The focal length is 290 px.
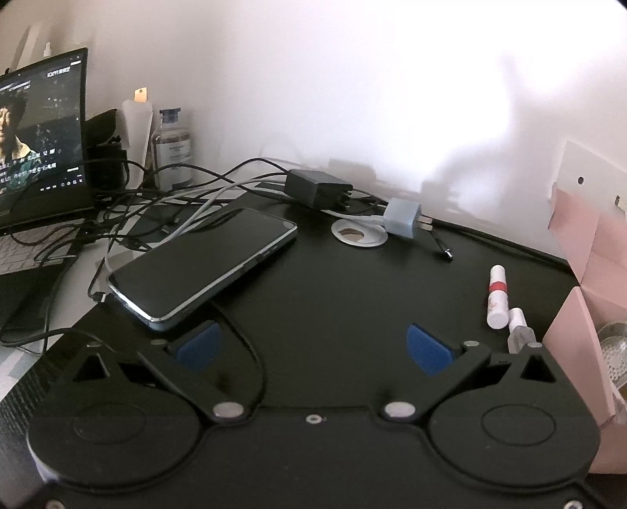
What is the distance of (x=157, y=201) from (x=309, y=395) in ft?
1.079

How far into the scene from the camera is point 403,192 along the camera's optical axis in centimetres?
36.8

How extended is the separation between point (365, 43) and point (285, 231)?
25.8cm

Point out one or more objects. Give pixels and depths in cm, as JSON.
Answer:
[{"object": "red-banded lip balm", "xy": [497, 298], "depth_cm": 19.7}, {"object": "black mat", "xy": [353, 298], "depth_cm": 21.2}, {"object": "phone", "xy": [204, 262], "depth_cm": 20.4}]

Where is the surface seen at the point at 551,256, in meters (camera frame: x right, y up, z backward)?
(0.311, -0.001, -0.292)

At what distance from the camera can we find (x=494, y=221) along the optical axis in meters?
0.336

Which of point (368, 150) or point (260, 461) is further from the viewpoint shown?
point (368, 150)

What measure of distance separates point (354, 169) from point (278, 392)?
308 mm

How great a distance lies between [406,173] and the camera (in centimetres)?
35.5

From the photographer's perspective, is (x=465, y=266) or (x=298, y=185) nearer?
(x=465, y=266)

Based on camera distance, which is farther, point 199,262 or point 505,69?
point 505,69

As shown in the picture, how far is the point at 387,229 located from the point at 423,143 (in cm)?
13.4

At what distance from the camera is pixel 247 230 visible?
0.842 ft

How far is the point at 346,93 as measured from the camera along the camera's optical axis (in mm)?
331

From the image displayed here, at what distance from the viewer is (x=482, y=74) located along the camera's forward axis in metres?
0.258

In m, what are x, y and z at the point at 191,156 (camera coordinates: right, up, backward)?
(-0.209, 0.169, -0.449)

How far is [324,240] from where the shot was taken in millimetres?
278

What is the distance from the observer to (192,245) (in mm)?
225
